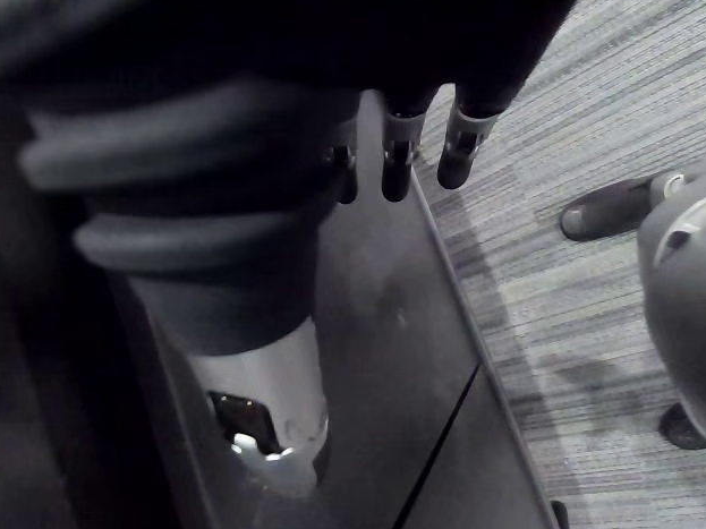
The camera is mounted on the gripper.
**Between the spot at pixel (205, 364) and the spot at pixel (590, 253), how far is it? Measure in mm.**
around 594 mm

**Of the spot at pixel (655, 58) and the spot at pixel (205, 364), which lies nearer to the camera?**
the spot at pixel (205, 364)

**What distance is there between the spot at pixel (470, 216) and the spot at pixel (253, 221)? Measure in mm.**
around 592 mm

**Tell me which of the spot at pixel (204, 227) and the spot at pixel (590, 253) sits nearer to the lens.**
the spot at pixel (204, 227)

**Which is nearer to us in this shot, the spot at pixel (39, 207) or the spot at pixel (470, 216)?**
the spot at pixel (39, 207)

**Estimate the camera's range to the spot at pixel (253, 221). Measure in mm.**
around 52 mm

